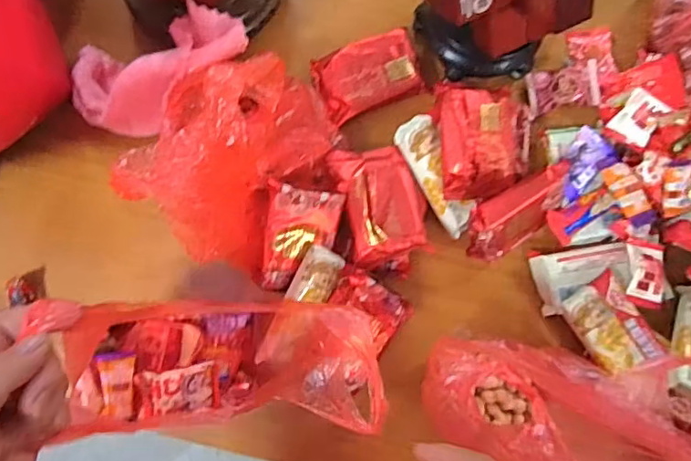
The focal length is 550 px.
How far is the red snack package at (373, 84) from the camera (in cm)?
63.7
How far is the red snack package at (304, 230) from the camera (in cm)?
58.4
